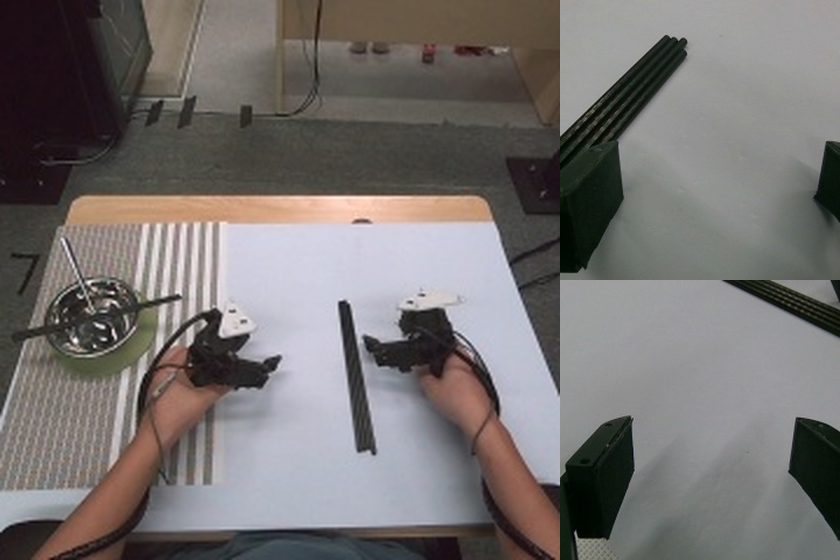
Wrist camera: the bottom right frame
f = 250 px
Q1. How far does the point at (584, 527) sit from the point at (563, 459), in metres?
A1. 0.061

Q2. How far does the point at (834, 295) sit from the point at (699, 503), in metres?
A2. 0.183

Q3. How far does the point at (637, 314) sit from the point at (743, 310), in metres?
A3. 0.074

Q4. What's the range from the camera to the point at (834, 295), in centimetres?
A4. 19.2

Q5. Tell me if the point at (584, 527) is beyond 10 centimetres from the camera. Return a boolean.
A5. false

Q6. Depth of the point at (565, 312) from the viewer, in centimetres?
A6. 17.2

